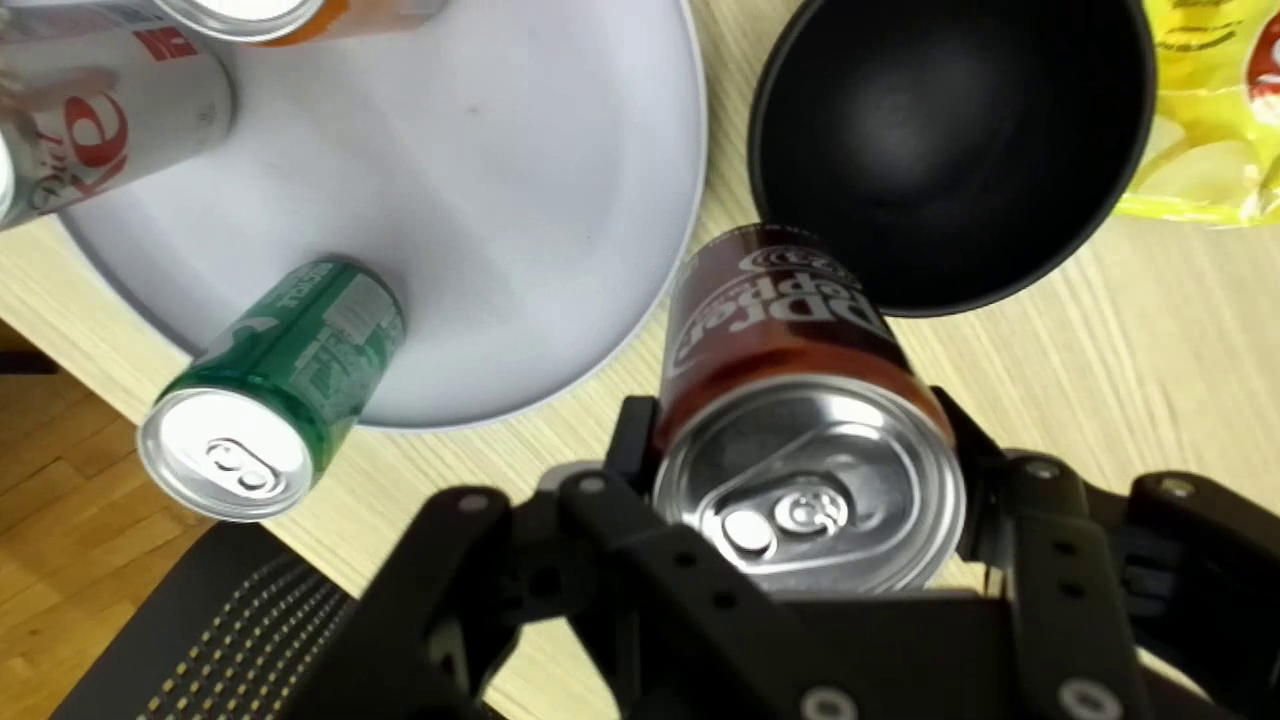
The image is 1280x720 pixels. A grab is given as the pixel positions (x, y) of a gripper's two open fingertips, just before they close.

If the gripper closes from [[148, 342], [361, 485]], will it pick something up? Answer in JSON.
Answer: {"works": true}

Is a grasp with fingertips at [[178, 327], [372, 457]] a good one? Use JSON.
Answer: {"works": true}

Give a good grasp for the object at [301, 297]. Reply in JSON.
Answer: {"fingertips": [[169, 340], [361, 467]]}

